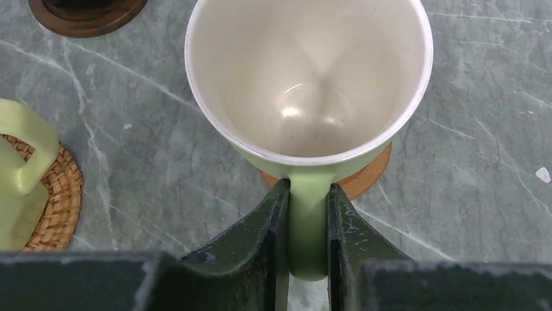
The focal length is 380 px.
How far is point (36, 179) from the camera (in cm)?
18.5
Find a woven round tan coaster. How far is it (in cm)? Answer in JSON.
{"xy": [63, 176], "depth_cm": 23.2}
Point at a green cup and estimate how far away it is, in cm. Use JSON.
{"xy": [308, 39], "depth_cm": 16.7}
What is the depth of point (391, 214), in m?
0.230
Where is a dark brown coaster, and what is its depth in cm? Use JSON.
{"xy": [94, 22], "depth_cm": 26.4}
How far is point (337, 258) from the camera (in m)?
0.079
